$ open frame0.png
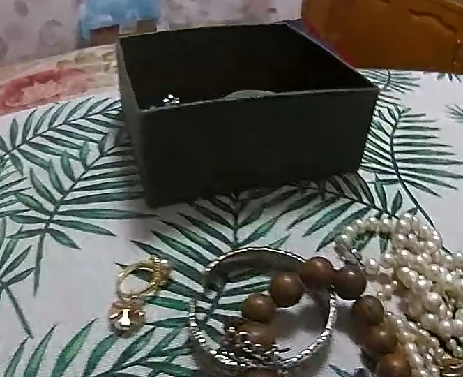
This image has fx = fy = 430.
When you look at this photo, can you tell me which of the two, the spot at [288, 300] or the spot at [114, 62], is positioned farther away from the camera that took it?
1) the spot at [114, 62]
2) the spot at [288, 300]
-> 1)
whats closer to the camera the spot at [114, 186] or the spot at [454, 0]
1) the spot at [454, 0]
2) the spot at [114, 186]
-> 2)
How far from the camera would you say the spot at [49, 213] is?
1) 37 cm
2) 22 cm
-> 2)
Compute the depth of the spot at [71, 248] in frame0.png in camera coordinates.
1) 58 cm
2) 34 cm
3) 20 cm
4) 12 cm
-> 3)
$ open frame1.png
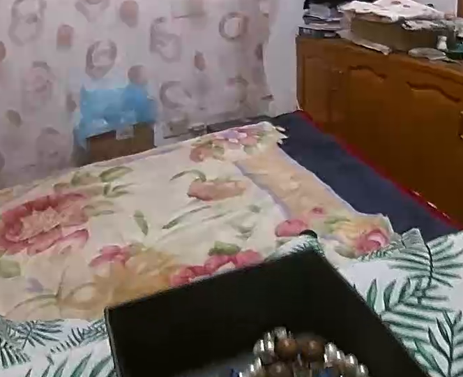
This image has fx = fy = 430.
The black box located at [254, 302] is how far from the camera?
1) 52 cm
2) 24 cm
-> 2)
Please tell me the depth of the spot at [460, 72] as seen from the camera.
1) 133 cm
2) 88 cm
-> 1)
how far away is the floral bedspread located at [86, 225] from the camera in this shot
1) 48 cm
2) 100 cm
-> 2)
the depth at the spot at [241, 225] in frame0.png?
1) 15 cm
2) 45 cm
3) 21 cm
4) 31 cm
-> 3)
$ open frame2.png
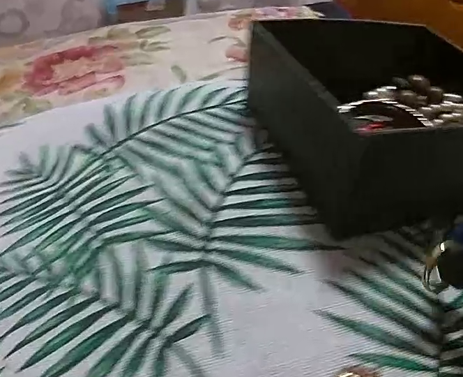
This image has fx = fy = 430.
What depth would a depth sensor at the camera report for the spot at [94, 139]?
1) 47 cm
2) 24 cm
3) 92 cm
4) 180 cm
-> 2)
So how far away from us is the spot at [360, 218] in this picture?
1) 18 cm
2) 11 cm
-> 1)
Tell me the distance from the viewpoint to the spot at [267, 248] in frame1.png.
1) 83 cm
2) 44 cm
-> 1)
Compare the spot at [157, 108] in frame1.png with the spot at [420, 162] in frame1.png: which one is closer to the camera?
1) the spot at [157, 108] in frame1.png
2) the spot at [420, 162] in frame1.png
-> 2)
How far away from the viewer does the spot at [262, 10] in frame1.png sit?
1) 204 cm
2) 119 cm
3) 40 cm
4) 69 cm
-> 1)
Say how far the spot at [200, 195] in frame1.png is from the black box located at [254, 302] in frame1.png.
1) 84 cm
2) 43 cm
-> 1)
